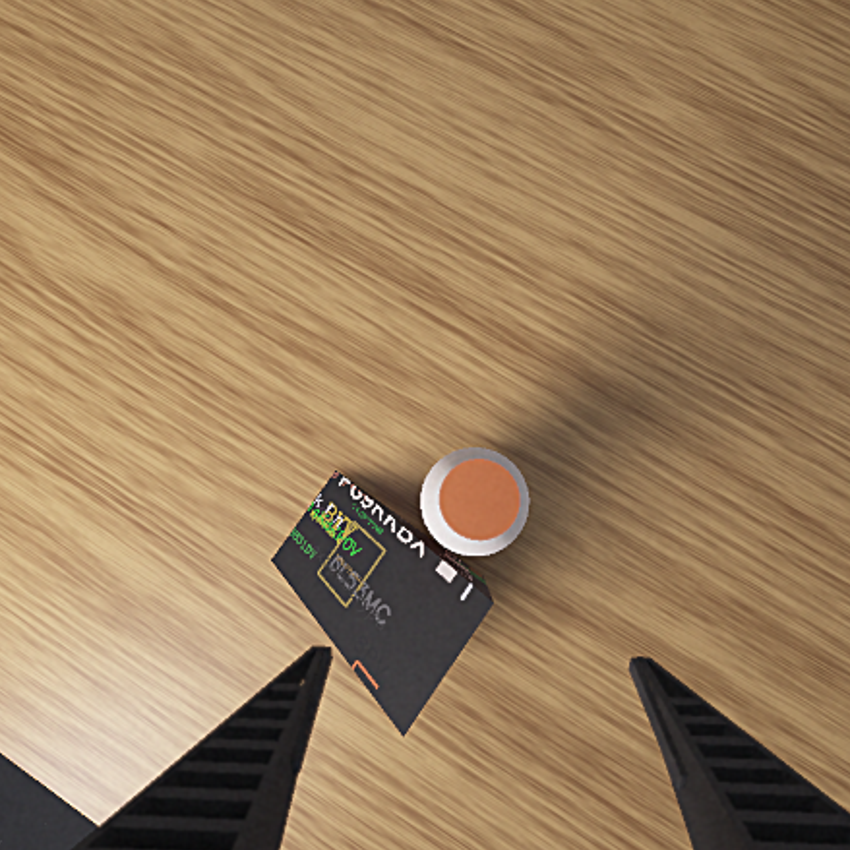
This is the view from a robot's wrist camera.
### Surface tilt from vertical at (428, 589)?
About 53°.

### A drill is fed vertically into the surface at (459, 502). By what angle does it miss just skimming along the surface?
About 90°.

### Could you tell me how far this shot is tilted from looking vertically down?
About 10°.

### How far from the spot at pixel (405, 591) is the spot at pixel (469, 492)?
About 0.10m.

